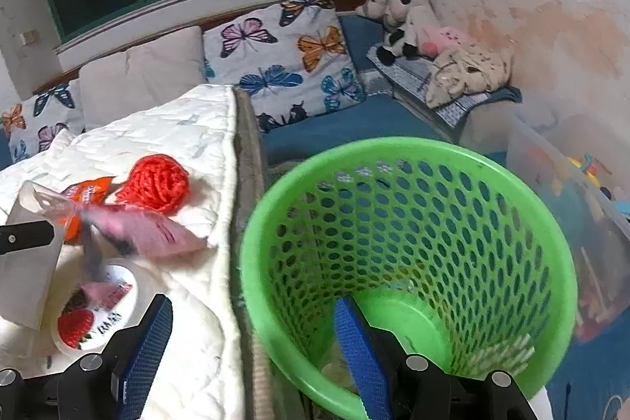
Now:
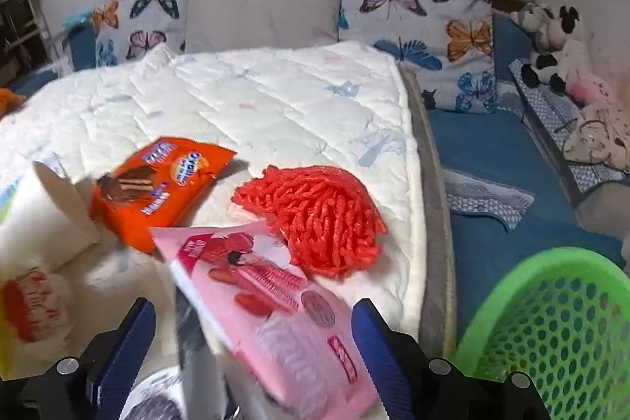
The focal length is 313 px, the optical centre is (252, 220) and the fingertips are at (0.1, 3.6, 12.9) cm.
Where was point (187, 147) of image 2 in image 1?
[86, 184]
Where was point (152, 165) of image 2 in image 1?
[68, 199]
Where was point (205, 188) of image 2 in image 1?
[101, 199]
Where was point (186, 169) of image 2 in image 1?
[87, 194]
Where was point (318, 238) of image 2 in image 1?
[148, 189]
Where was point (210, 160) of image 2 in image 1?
[101, 185]
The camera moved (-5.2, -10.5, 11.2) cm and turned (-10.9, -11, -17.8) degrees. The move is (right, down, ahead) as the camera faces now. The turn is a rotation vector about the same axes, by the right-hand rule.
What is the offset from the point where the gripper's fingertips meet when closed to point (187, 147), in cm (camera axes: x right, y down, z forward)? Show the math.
Same point in image 1: (86, 184)
Lens distortion: too large to triangulate
Depth ≈ 25.8 cm
Right of the camera ≈ -5.6 cm
Down from the camera ≈ -6.3 cm
Offset = (right, down, depth) - fingertips = (-5.6, -6.3, 25.8) - (0.1, 3.6, 12.9) = (-5.7, -9.9, 12.9) cm
Between the fingers? no
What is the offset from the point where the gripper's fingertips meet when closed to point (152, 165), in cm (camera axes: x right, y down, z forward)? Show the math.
Same point in image 1: (68, 199)
Lens distortion: too large to triangulate
Depth ≈ 24.7 cm
Right of the camera ≈ -8.3 cm
Down from the camera ≈ -4.6 cm
Offset = (right, down, depth) - fingertips = (-8.3, -4.6, 24.7) - (0.1, 3.6, 12.9) = (-8.4, -8.2, 11.8) cm
Between the fingers? no
